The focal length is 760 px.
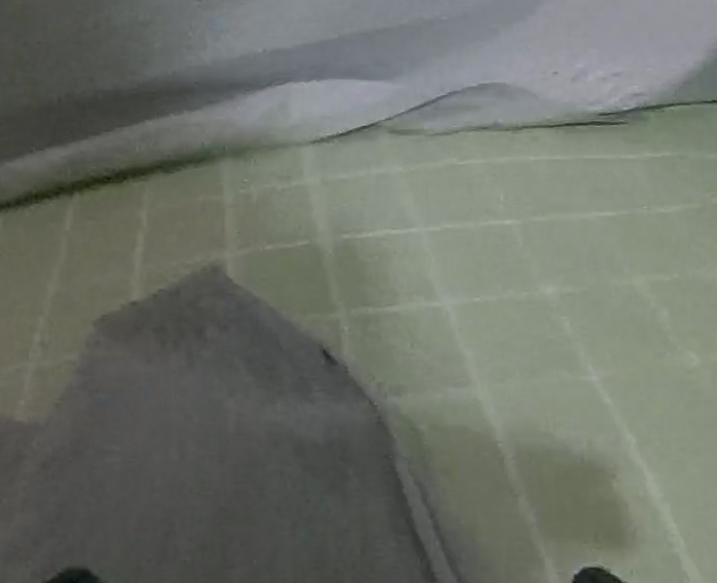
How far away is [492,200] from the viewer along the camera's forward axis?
1.060 feet

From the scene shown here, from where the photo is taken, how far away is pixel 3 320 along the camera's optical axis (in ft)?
0.918

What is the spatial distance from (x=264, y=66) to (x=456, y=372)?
0.615 feet

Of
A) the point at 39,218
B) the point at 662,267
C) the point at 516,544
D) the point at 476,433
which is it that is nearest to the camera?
the point at 516,544

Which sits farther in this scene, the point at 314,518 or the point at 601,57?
the point at 601,57

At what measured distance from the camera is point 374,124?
37.3 cm

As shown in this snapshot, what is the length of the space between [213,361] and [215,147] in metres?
0.148

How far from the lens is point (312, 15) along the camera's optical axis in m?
0.338

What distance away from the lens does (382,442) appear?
0.719 ft

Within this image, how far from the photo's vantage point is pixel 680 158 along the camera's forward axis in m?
0.352

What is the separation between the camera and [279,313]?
0.884 ft

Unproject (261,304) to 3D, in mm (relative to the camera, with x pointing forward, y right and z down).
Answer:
(273, -35, 5)

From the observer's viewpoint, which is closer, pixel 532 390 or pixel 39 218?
pixel 532 390

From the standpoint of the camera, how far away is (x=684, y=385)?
23.2cm

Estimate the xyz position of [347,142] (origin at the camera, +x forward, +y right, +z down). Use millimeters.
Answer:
(370, -5, -74)

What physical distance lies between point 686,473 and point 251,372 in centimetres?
14.2

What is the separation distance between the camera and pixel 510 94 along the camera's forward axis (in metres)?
0.367

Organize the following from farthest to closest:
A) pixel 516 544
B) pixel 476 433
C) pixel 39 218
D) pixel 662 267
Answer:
pixel 39 218
pixel 662 267
pixel 476 433
pixel 516 544

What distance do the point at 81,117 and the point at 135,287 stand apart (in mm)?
110

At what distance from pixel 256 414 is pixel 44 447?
0.066 m

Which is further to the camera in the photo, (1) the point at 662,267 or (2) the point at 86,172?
(2) the point at 86,172

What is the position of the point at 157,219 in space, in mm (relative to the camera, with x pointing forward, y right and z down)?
(328, -89, -33)

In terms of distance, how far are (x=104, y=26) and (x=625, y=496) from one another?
0.290 metres
